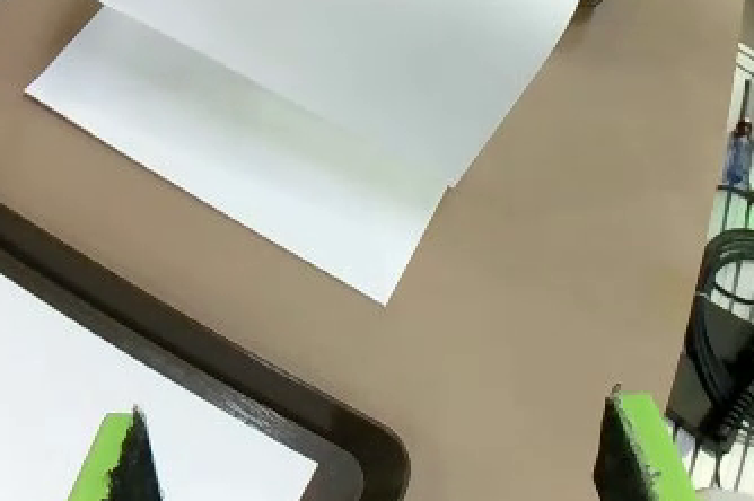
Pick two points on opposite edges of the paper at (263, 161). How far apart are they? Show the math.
Physical size ≈ 29.5 cm
Edge pixels: (62, 54), (417, 243)
Size in the image = √((417 - 62)² + (243 - 54)²) = 402 px
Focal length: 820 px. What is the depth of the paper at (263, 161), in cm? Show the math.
Distance from the camera = focal length · physical size / size in the image = 820 · 29.5 / 402 = 60.2 cm
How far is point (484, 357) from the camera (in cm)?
54.7
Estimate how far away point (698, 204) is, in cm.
65.8
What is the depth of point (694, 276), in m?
0.62
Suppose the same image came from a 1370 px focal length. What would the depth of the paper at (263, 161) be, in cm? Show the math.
Distance from the camera = focal length · physical size / size in the image = 1370 · 29.5 / 402 = 100.5 cm
